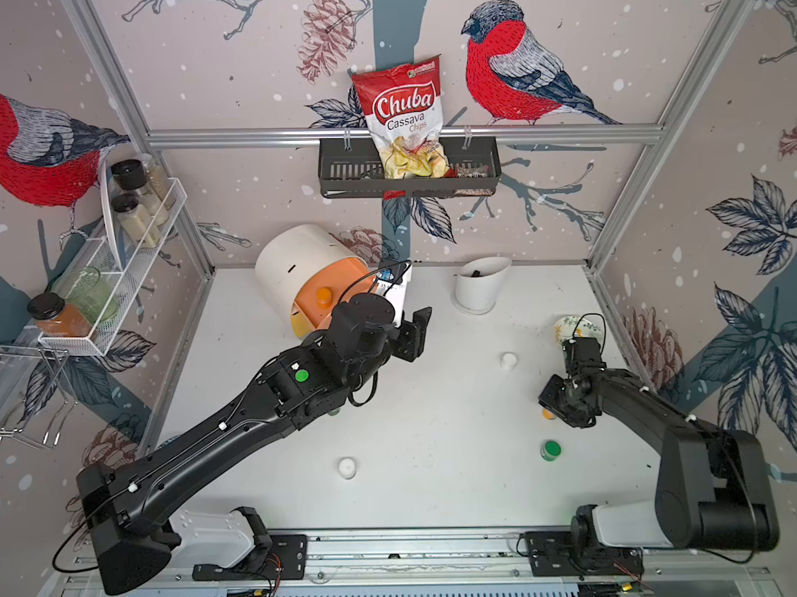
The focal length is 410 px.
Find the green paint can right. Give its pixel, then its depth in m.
(551, 450), 0.841 m
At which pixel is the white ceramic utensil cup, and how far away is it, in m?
(476, 283), 1.062 m
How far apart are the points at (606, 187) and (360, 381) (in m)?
0.968
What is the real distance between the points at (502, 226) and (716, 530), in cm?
90.1
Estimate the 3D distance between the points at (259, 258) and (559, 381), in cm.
71.3
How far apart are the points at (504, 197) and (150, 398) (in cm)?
104.7
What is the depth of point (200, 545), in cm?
52.6
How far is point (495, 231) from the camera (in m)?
1.207
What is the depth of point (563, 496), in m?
0.830
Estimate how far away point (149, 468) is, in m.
0.404
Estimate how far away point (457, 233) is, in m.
1.212
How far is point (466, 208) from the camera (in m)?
1.153
